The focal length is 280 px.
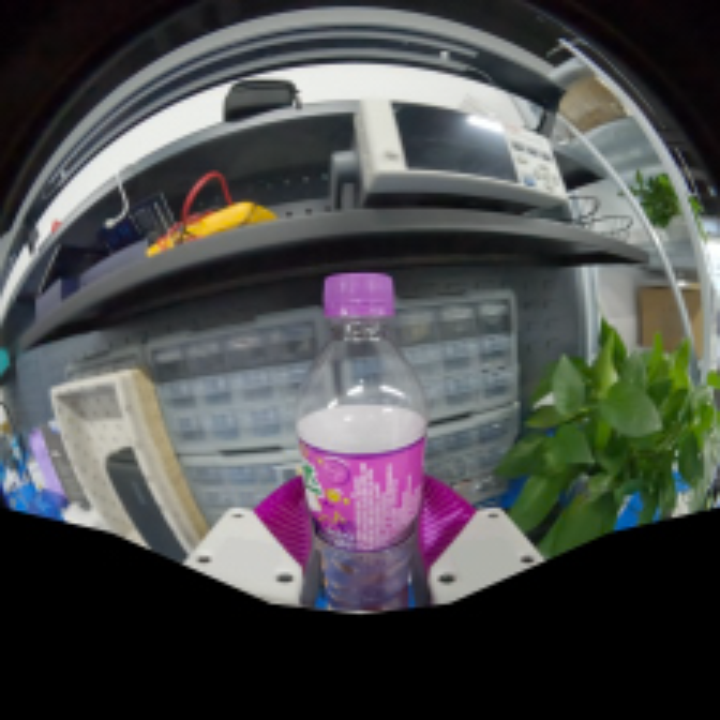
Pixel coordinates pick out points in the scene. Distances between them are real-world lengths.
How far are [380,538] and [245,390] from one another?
0.30 meters

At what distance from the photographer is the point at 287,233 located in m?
0.20

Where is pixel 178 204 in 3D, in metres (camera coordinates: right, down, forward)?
(-0.372, -0.316, 0.413)

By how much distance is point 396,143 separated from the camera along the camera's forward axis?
157mm

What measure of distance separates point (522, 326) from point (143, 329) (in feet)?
2.79

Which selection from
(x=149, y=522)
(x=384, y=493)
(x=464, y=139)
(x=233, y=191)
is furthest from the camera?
(x=233, y=191)

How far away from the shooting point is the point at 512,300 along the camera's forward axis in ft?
1.24

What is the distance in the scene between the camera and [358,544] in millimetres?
104

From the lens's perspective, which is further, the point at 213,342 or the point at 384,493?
the point at 213,342

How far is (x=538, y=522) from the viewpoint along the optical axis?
0.761 feet

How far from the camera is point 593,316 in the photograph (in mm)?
568

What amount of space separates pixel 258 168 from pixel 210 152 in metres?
0.12

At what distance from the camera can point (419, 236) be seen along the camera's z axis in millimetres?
245

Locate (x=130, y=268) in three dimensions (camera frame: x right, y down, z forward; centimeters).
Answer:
(-22.0, -8.7, 18.7)

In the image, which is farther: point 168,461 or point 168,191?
point 168,191

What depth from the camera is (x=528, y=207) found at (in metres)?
0.23

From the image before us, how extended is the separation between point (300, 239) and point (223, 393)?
9.78 inches

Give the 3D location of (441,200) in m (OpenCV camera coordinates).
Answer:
(0.075, -0.147, 0.224)

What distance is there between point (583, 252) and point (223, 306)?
74.6 cm

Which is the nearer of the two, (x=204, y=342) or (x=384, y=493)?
(x=384, y=493)

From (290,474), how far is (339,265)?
320mm

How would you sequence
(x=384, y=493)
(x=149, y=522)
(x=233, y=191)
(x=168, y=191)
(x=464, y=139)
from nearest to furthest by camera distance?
(x=384, y=493), (x=464, y=139), (x=149, y=522), (x=168, y=191), (x=233, y=191)

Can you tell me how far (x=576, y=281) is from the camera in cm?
56.3
